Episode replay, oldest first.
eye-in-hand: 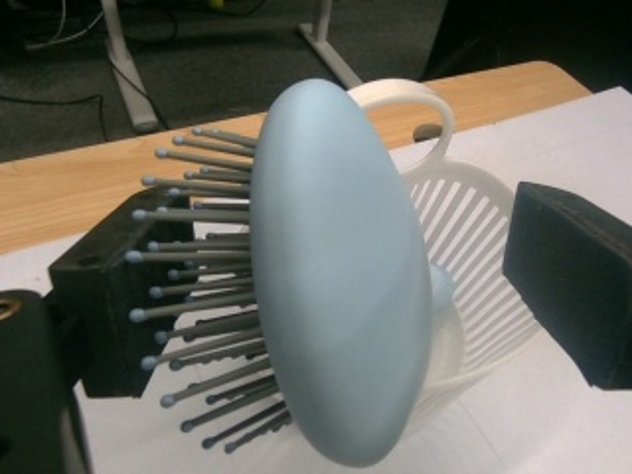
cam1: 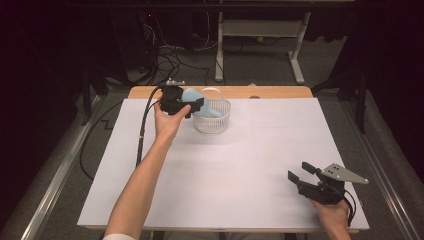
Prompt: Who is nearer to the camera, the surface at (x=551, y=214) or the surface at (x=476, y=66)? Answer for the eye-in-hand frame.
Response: the surface at (x=551, y=214)

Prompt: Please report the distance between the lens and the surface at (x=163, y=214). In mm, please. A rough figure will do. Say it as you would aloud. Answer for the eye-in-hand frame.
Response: ninety millimetres

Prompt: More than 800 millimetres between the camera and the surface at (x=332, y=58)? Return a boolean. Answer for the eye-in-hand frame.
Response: true

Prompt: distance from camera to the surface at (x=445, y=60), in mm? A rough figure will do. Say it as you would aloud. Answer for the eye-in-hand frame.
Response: one thousand three hundred thirty-nine millimetres

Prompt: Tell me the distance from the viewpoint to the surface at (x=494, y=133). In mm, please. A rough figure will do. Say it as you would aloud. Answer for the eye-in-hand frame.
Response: three hundred ninety-three millimetres

